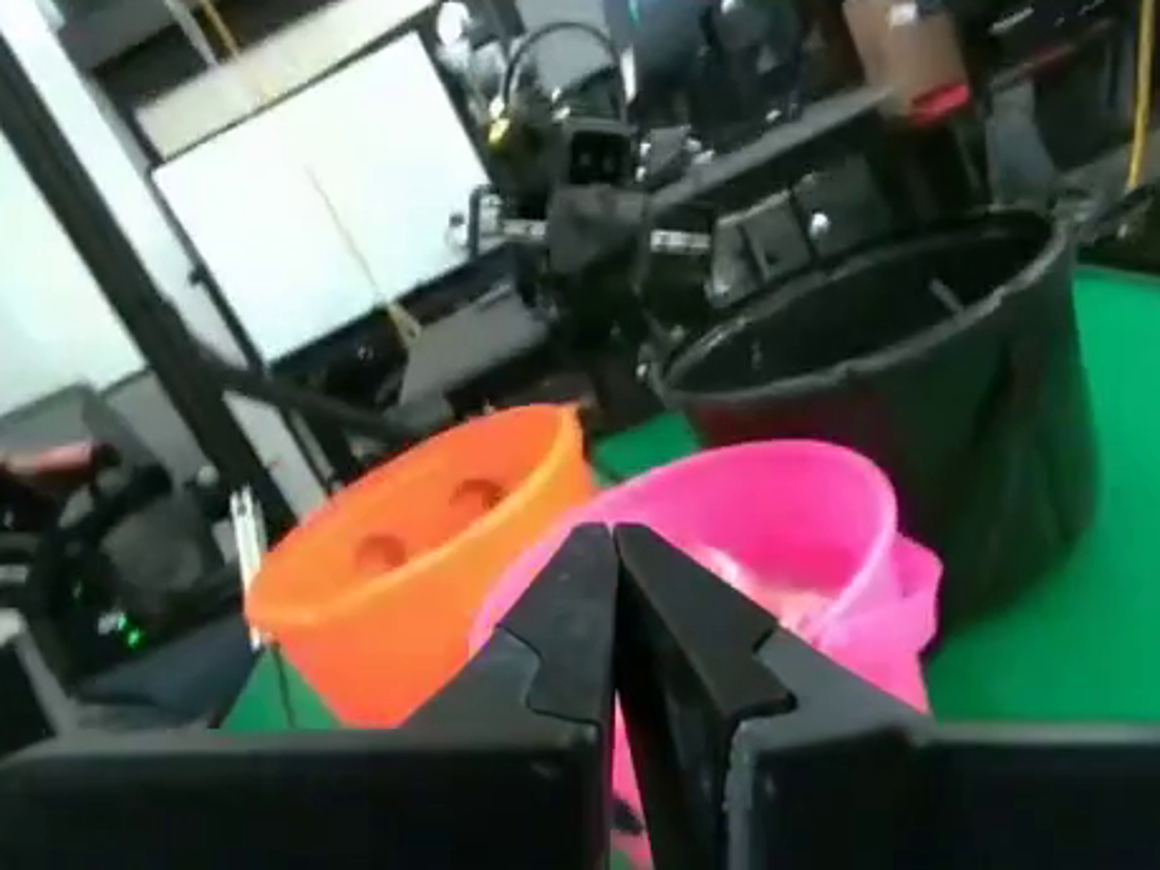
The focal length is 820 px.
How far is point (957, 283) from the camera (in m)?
0.403
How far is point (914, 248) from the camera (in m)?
0.415
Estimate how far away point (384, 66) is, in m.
3.910
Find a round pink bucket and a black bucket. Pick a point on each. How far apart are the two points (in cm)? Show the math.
Round pink bucket: at (777, 508), depth ~ 29.3 cm
Black bucket: at (901, 354), depth ~ 28.2 cm
Gap across the image ~ 6.7 cm
Depth gap = 29.3 - 28.2 = 1.1 cm
Distance = sqrt(gap across the image**2 + depth gap**2) = sqrt(6.7**2 + 1.1**2) = 6.8 cm
